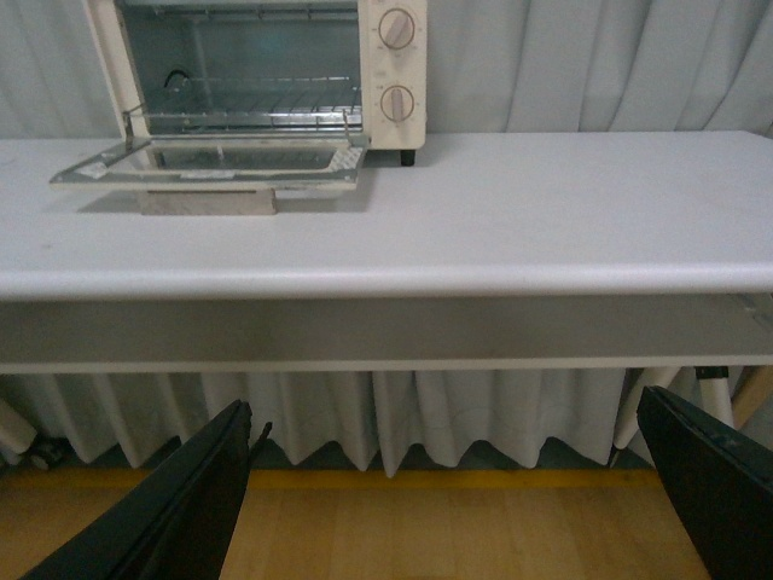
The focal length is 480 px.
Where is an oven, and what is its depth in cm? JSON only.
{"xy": [202, 102], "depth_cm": 67.5}
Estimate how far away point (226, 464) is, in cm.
8.6
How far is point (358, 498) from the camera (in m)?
0.936
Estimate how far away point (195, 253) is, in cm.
39.5
